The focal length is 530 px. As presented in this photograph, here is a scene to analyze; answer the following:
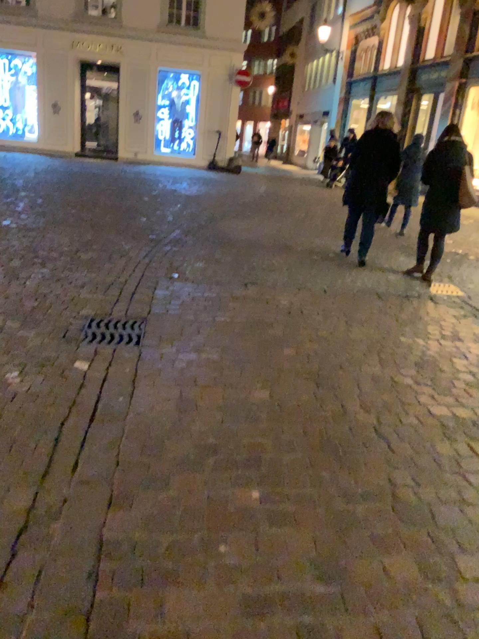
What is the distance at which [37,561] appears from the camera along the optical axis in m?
1.62

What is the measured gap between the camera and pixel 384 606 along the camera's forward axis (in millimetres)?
1540

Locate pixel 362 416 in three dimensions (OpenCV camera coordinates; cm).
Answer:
(61, 52, 261)

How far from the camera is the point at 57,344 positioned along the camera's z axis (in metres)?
3.18

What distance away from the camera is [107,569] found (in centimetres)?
161

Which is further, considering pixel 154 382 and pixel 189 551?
pixel 154 382

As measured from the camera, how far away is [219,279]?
4785mm

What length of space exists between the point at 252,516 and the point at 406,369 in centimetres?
173

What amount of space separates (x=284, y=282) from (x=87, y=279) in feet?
5.76

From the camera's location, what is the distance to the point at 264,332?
364 centimetres

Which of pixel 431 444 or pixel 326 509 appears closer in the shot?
pixel 326 509

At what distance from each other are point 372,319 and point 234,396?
1788 mm

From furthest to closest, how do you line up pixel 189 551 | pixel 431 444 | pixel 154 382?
pixel 154 382, pixel 431 444, pixel 189 551

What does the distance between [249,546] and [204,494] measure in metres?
0.30

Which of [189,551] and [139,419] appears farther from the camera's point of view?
[139,419]

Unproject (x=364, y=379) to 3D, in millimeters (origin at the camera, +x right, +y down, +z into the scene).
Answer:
(725, 386, 3037)

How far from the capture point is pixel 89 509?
6.09 feet

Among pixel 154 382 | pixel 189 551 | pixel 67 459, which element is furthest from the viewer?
pixel 154 382

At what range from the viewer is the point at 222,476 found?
207 centimetres

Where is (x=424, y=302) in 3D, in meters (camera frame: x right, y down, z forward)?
(1.67, -0.09, 4.73)

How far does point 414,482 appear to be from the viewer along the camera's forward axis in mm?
2131

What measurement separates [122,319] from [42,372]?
3.14 ft

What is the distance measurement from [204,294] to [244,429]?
6.81 ft
